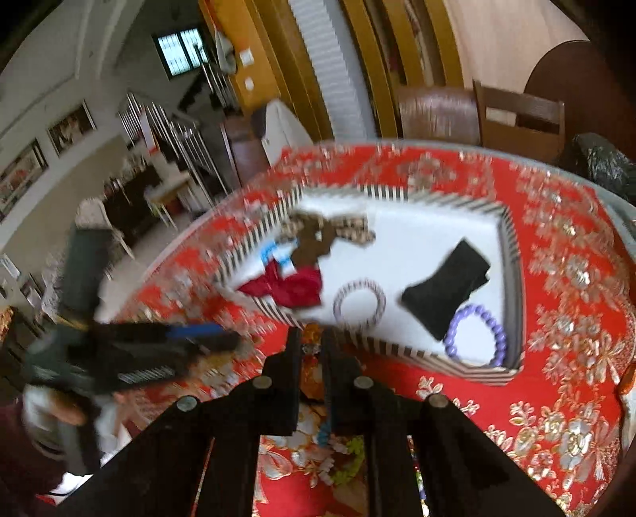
**Question:** Identify the one closer to the camera: point 365,237 or point 291,293.
**Answer:** Point 291,293.

**Question:** Identify the one closer to the camera: point 349,198 or point 168,321.
**Answer:** Point 168,321.

**Question:** Identify the one closer to the camera: point 154,281 or point 360,473.
**Answer:** Point 360,473.

**Question:** Along the viewing direction, how far away is point 404,360, in mm?
**Answer:** About 177 mm.

**Question:** Estimate, in the real 3D scene, the distance from point 291,293 to point 404,360. Give it in mm.
**Answer:** About 123 mm.

